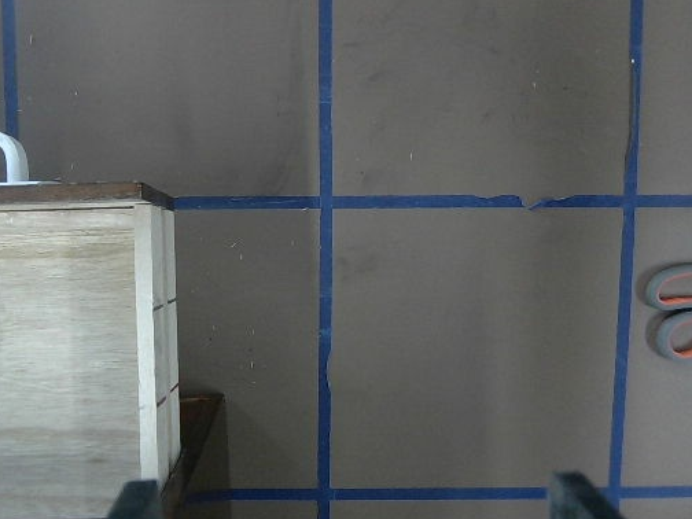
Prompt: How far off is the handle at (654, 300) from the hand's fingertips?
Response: The gap from the gripper tips to the handle at (654, 300) is around 436 mm.

